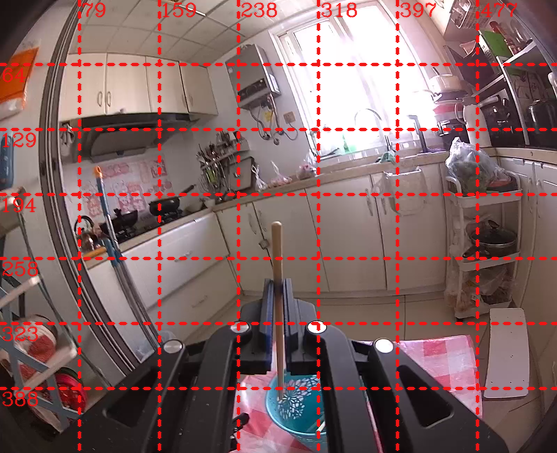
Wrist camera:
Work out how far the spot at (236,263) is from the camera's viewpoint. 5.3 feet
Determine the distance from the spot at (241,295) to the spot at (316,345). 5.6 feet
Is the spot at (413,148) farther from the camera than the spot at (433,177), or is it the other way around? the spot at (413,148)
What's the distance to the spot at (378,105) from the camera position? 4.2 feet
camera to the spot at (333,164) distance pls 5.1 feet
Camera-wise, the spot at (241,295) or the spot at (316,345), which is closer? the spot at (316,345)
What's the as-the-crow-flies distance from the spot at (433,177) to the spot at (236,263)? 4.7 feet
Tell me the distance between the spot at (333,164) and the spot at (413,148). 2.1 feet
